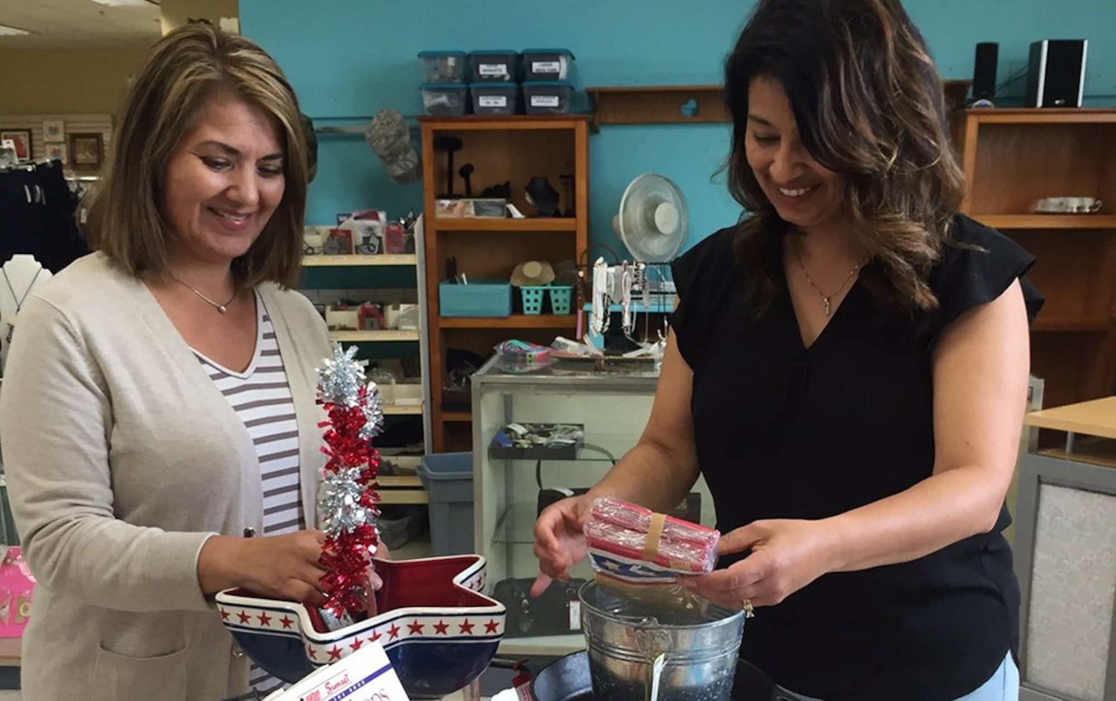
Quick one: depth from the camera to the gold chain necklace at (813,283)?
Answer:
4.4 ft
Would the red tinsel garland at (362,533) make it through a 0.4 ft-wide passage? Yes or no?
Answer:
yes
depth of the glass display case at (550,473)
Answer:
8.2 ft
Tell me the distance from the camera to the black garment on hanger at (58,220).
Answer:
11.2 ft
